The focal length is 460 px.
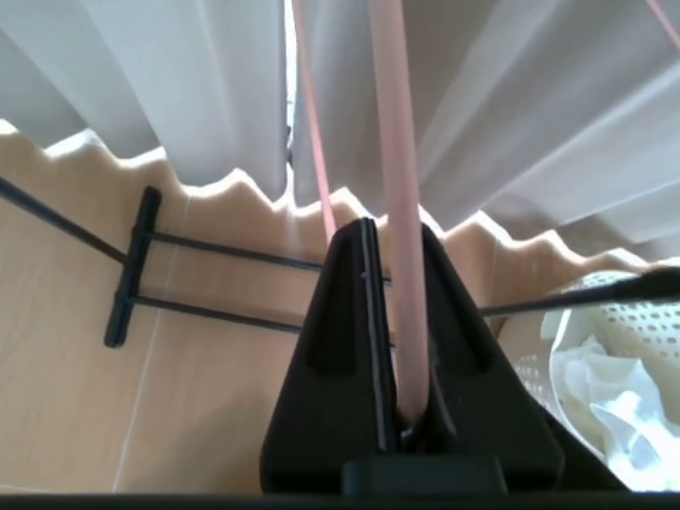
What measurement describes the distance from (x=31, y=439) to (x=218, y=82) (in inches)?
36.39

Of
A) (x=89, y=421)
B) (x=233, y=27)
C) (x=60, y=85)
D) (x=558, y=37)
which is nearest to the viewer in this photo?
(x=558, y=37)

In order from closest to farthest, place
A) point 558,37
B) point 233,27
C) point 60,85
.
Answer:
point 558,37, point 233,27, point 60,85

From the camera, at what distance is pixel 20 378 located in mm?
1106

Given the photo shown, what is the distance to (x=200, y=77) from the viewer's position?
791 mm

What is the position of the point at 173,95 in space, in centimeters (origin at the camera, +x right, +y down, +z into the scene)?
(-29.3, -28.1, 81.9)

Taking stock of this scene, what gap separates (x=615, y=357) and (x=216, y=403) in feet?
3.19

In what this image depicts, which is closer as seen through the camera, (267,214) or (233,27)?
(233,27)

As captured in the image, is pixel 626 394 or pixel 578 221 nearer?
pixel 626 394

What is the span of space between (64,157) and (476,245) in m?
1.13

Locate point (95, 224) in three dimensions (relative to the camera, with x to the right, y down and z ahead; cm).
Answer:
(-62.6, -7.9, 119.6)

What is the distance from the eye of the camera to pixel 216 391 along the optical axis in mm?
1143

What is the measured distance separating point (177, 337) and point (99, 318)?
0.643 feet

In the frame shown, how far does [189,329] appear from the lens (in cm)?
116.8

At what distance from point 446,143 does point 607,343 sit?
0.75m

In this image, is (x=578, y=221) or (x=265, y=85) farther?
(x=578, y=221)

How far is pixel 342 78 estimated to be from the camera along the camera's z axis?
695 millimetres

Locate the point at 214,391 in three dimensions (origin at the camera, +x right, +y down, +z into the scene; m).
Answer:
(-0.307, 0.335, 1.143)

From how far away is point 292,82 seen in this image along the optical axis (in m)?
0.71

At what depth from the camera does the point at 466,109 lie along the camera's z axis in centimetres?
74.8

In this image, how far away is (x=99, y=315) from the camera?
1.15 metres

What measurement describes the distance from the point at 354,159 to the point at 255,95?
326mm

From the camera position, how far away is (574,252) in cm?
130.9
